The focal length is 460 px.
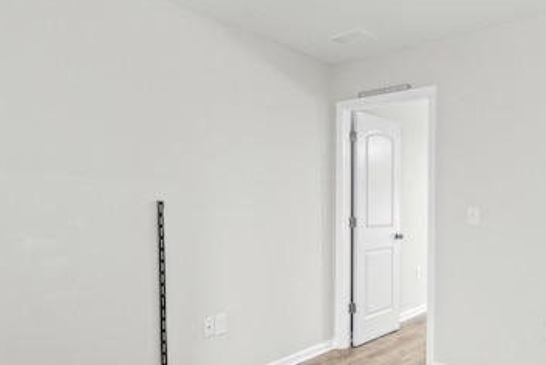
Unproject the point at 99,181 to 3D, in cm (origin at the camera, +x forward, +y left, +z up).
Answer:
(242, 88, 0)

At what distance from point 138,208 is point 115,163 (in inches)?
10.7

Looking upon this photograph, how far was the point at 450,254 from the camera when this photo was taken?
3.10 metres

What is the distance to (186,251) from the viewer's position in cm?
278

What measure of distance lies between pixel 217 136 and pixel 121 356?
139 cm

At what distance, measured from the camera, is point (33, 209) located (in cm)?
219

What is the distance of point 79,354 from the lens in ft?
7.57

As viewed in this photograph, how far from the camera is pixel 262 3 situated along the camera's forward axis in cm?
277

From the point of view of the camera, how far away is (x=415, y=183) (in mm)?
4824

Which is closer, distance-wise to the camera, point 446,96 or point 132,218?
point 132,218

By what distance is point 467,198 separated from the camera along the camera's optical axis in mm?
3041

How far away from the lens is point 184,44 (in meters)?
2.83

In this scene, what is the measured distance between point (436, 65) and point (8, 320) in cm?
297

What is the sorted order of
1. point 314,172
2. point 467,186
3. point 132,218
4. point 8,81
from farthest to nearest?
point 314,172 > point 467,186 > point 132,218 > point 8,81

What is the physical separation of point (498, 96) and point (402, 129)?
1.69m

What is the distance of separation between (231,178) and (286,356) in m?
1.41

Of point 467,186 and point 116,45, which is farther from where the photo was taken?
point 467,186

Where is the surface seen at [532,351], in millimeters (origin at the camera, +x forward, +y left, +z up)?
(2720, -1626, -1058)

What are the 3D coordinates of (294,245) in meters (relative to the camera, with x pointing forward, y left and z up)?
(3.49, -0.17, -0.48)

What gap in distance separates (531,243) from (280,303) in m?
1.74

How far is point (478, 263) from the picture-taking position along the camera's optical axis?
2.97m

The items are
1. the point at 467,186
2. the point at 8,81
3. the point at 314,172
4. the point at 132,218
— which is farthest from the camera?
the point at 314,172

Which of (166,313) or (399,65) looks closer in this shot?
(166,313)
